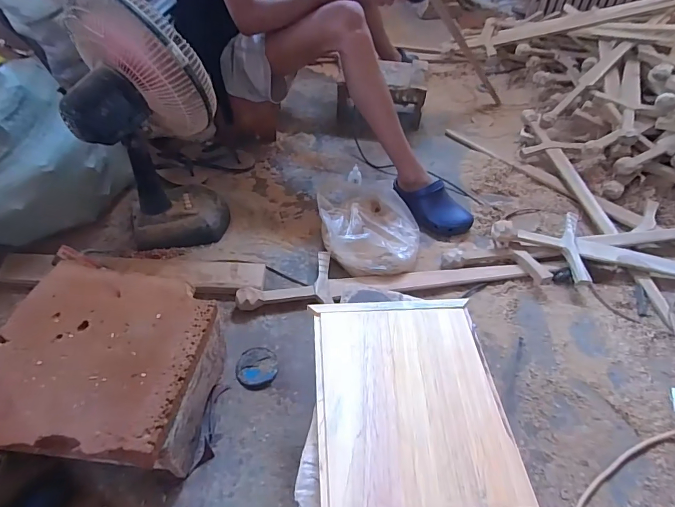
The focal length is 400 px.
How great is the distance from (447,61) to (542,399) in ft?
5.084

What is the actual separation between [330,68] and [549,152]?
37.68 inches

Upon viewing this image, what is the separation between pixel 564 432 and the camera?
2.611ft

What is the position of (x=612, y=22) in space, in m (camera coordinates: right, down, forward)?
(1.079, -0.903, 1.570)

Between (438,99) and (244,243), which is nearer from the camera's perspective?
(244,243)

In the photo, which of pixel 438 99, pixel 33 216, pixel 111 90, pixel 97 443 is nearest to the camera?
pixel 97 443

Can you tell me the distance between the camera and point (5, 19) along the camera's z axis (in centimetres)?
110.7

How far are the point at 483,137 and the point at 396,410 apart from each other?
1206mm

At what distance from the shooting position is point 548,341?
3.032ft

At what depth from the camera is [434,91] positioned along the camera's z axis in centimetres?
162.0

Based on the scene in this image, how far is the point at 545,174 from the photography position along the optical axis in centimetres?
135.8

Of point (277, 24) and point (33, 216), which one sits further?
point (277, 24)

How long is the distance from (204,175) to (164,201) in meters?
0.217

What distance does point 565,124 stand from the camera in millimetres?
1537

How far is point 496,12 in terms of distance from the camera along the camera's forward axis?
7.901 feet

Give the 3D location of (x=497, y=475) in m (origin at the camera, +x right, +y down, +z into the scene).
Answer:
(0.214, 0.296, 0.536)

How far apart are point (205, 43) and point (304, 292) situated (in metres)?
0.798

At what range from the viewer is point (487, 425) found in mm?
582

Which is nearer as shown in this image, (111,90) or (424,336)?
(424,336)

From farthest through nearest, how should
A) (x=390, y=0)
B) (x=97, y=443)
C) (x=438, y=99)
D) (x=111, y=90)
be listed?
(x=438, y=99) > (x=390, y=0) > (x=111, y=90) > (x=97, y=443)

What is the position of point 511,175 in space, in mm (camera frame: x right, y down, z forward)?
(575, -257, 1322)

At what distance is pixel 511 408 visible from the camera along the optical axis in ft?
2.675

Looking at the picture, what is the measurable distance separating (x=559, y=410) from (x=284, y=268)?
692 millimetres
